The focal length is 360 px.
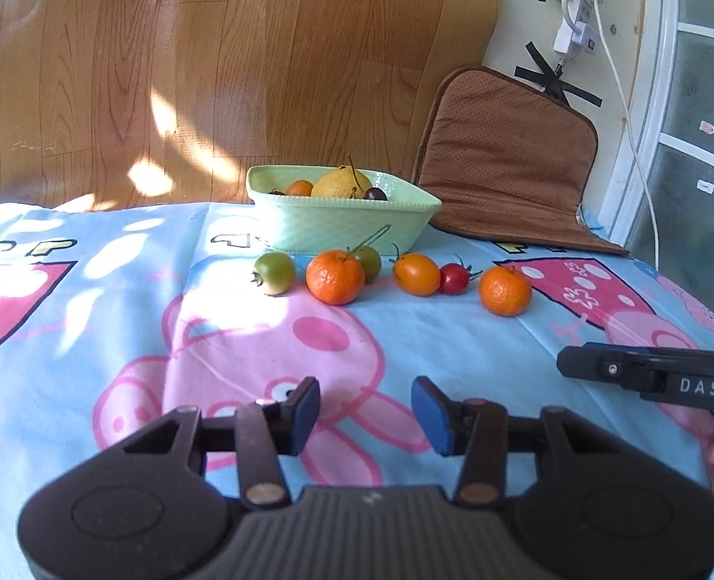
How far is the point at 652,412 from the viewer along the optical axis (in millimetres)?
179

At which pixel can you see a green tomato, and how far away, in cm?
(275, 273), 23.6 cm

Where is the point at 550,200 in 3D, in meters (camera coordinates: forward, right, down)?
(0.590, 0.358, -0.170)

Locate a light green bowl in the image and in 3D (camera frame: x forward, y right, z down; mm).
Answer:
[343,219], at (292, -11, -57)

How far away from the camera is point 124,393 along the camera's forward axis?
0.477 feet

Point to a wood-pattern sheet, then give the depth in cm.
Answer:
(217,65), 36.0 cm

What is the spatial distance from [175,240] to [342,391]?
0.22 meters

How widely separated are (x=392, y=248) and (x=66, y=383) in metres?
0.28

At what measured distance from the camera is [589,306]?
0.984 ft

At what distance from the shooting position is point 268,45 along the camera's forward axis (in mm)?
360

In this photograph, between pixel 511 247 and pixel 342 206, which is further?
pixel 511 247

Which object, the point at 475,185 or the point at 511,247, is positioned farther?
the point at 475,185

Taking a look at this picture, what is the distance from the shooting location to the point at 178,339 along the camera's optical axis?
189 mm

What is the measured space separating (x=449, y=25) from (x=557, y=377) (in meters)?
0.45

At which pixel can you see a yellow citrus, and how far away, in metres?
[342, 183], 0.355 metres

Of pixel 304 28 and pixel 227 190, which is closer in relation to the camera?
pixel 304 28

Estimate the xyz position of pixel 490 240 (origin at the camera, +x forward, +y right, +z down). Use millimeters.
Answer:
(417, 162, -61)

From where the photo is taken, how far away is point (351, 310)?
9.48 inches

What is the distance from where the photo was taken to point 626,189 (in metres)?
0.59

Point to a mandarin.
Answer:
(335, 276)

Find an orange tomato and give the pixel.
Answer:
(415, 273)

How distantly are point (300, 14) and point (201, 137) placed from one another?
0.20 meters

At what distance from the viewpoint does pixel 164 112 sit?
1.234 feet
